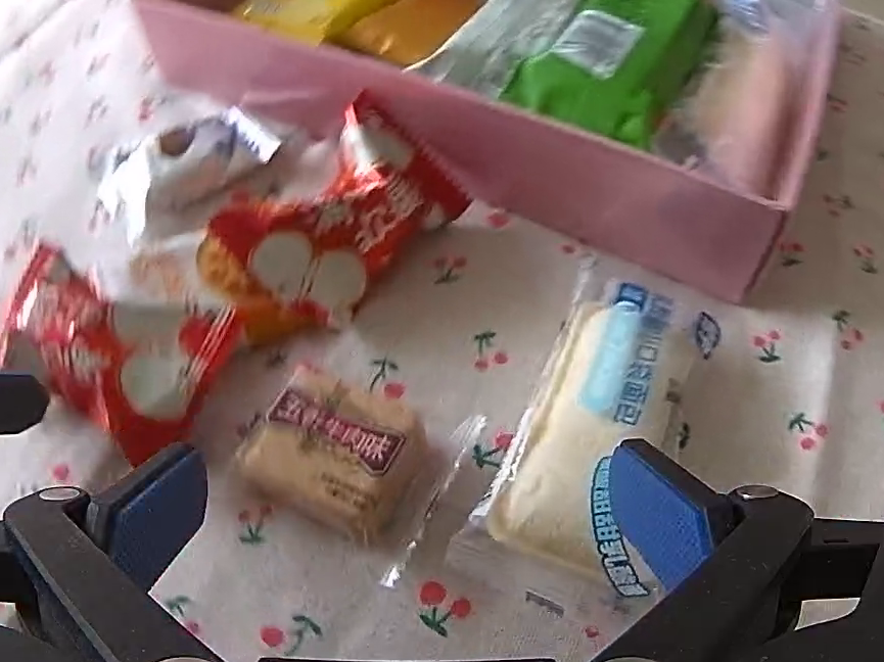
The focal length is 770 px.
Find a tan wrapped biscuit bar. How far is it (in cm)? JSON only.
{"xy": [329, 448], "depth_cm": 18.7}
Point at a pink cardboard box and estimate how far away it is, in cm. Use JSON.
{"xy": [611, 199], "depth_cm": 22.3}
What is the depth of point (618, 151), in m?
0.208
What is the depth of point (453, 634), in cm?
17.3
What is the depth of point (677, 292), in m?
0.231
